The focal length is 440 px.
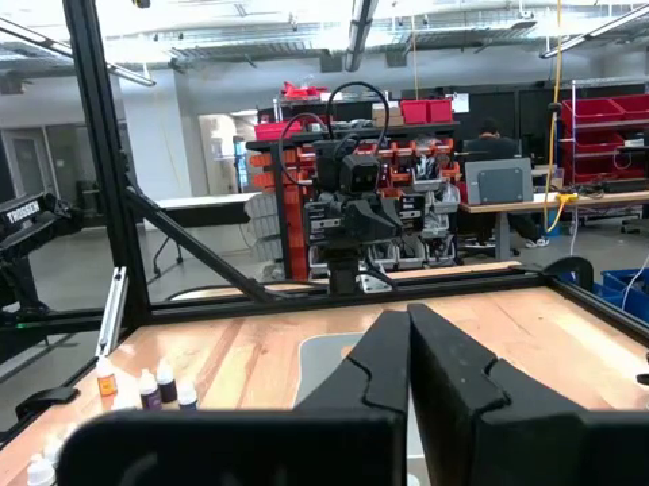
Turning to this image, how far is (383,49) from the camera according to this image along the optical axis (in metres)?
4.716

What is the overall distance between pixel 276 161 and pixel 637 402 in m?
2.335

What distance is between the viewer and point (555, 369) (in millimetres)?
482

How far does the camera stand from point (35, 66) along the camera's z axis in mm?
4738

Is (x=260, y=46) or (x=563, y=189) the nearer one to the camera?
(x=563, y=189)

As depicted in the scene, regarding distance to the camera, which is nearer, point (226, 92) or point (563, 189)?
point (563, 189)

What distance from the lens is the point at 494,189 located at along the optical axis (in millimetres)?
2232

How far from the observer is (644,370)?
45.4 cm

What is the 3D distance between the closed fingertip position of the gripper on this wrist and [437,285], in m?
0.691

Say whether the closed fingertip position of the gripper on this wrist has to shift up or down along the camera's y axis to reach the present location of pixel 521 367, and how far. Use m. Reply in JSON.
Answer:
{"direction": "down", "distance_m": 0.128}

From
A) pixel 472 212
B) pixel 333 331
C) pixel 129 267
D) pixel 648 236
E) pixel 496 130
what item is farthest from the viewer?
pixel 496 130

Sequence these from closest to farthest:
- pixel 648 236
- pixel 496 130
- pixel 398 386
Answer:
pixel 398 386
pixel 648 236
pixel 496 130

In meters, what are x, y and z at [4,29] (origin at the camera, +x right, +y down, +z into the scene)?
(-2.876, -1.940, 4.236)

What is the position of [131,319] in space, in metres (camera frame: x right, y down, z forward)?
(-0.322, 0.129, 0.768)

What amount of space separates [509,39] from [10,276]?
199.94 inches

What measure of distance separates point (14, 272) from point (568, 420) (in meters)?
0.950

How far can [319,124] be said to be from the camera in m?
2.414

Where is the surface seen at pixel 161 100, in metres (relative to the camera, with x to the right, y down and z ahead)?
(-1.739, -1.536, 4.892)

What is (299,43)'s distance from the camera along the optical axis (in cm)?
472.8

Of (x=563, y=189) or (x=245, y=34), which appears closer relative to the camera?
(x=563, y=189)

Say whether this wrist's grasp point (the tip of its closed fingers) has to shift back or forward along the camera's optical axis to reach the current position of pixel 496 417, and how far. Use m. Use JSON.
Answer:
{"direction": "back", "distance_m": 0.055}

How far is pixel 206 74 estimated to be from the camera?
4.923m

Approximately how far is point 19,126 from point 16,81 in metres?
0.447

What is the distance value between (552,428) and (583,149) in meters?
4.863

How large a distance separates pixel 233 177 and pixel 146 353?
4.505 metres

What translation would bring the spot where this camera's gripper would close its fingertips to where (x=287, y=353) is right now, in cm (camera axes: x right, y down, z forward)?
(-7.0, 13.3, 50.6)

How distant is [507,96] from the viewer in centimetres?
442.6
